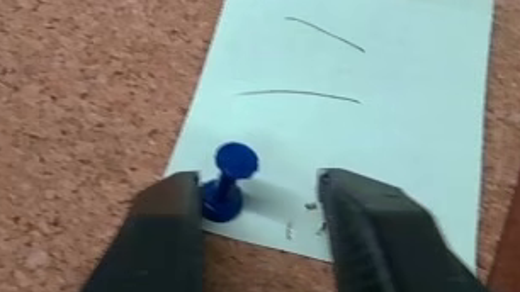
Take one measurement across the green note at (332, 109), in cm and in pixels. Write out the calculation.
Physical span ~ 5.1 cm
Opposite edges: (193, 92), (483, 128)
Span in pixels = sqrt((483 - 193)**2 + (128 - 92)**2) = 292 px
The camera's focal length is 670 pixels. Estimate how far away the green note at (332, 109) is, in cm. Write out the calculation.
Depth = focal length * physical span / span in pixels = 670 * 5.1 / 292 = 11.7 cm
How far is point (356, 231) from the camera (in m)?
0.082
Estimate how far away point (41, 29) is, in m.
0.131
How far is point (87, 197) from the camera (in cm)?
10.7
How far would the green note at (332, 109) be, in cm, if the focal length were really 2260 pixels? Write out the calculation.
Depth = focal length * physical span / span in pixels = 2260 * 5.1 / 292 = 39.5 cm
